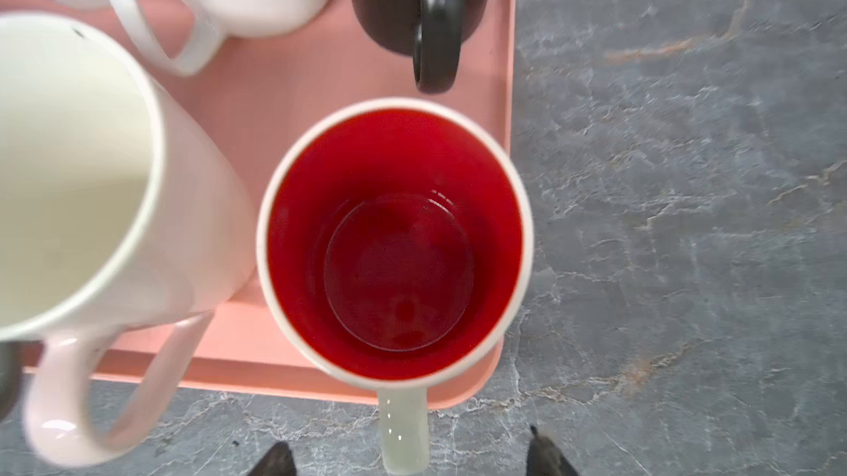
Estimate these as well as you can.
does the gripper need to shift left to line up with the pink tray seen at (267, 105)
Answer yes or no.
yes
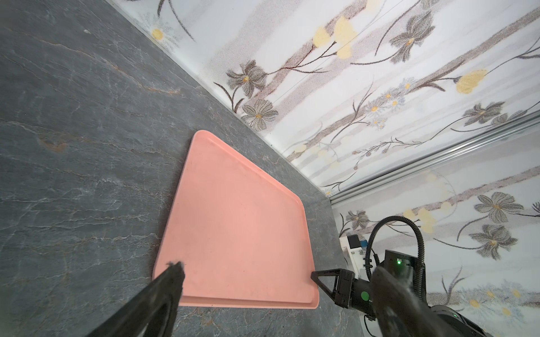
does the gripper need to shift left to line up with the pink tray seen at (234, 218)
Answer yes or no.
yes
